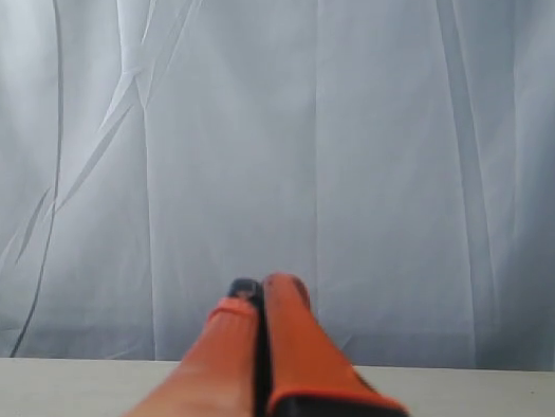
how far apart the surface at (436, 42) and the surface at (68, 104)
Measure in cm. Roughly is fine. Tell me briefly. About 53 centimetres.
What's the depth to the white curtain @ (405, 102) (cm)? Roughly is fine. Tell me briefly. Close to 73 centimetres.
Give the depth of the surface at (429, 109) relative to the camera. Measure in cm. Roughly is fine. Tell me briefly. Roughly 73 centimetres from the viewpoint.
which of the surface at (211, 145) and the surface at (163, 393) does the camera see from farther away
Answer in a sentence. I think the surface at (211, 145).
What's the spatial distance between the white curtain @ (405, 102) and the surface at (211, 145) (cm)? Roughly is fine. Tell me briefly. roughly 28 centimetres
